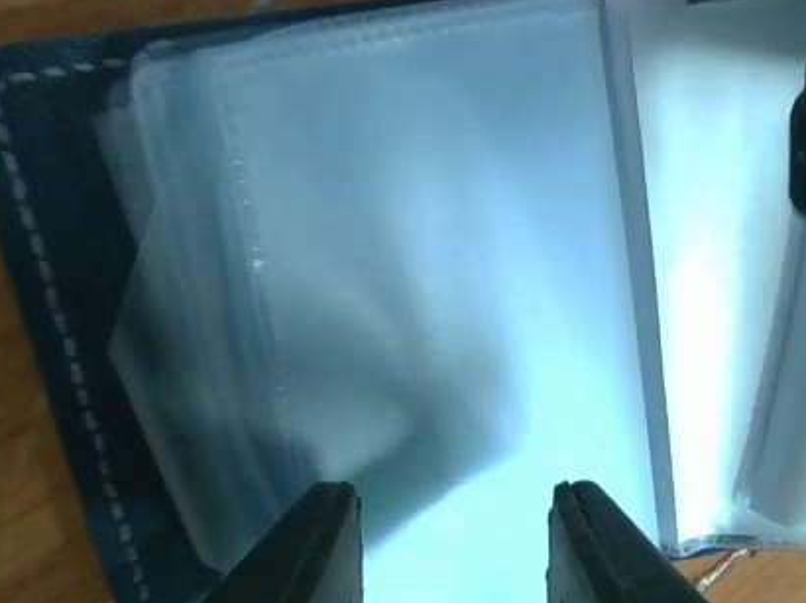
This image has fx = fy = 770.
- How much should the hand move up or down, in its own frame, to line up with the stitched blue cover near (30,99), in inches?
= up 2.1
- What's the depth to the stitched blue cover near (30,99), in inches? Number only.
= 3.1
- what sideways move puts the gripper in line with the stitched blue cover near (30,99), in inches?
= left 1.7
